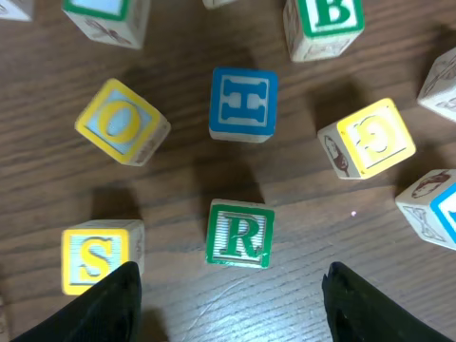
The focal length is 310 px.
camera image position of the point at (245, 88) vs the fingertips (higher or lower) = higher
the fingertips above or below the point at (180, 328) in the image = above
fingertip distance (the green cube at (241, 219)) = 4.9 centimetres
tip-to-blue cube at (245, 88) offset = right by 0.8 centimetres / up by 4.3 centimetres / forward by 7.5 centimetres
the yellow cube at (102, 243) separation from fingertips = 7.2 centimetres
